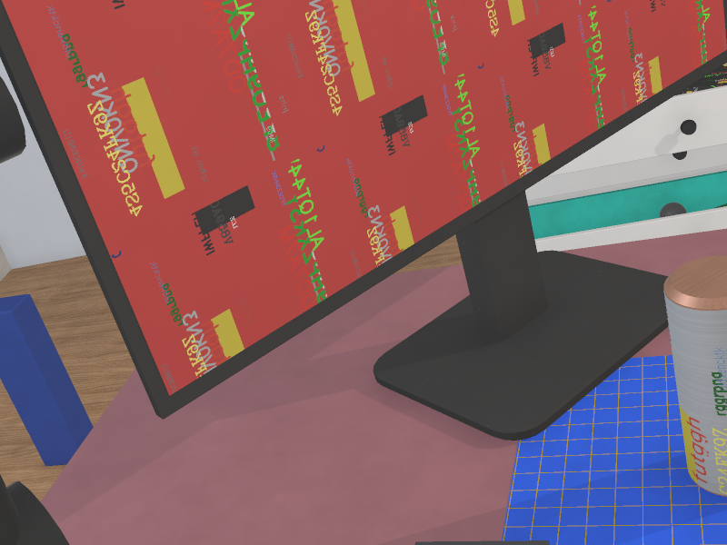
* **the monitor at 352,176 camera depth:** 588 mm
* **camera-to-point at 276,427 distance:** 720 mm
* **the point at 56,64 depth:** 460 mm
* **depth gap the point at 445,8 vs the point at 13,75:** 159 mm
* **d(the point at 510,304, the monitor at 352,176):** 199 mm
